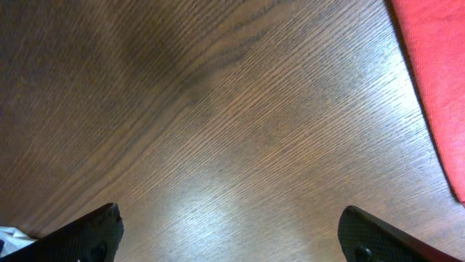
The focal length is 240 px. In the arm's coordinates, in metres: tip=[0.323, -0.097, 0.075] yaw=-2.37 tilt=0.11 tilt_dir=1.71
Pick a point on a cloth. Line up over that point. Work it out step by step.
Cloth: pixel (431, 18)
Going straight down, the gripper lands at: (238, 120)
Offset right in the picture ≈ 0.102 m
Offset up in the picture ≈ 0.067 m
Picture right, in the arm's axes = (cos(yaw), sin(yaw)) = (cos(-2.37), sin(-2.37)) = (-0.717, -0.697)
Picture up, in the arm's axes = (-sin(yaw), cos(yaw)) = (0.697, -0.717)
Move = offset right × picture right + offset up × picture up = 0.102 × (-0.717, -0.697) + 0.067 × (0.697, -0.717) = (-0.026, -0.119) m
Goal = tip + move = (0.323, -0.097) + (-0.026, -0.119) = (0.297, -0.216) m
Length of the move = √((-0.026)² + (-0.119)²) = 0.122 m
Lined up to begin with (within 0.02 m)? 0.122 ≥ 0.02, so no
